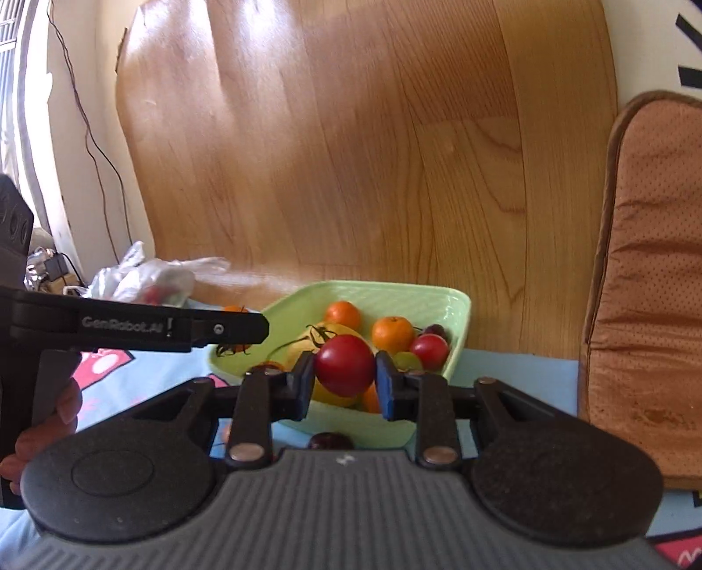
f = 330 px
If this scene were split into depth-ordered layers for compositing, would the layer for the red tomato located at (345, 365) sit below the layer for the orange tomato located at (345, 313)?

no

Which of the red tomato located at (345, 365) or the orange tomato located at (345, 313) could a straight wire from the camera reach using the shorter length?

the red tomato

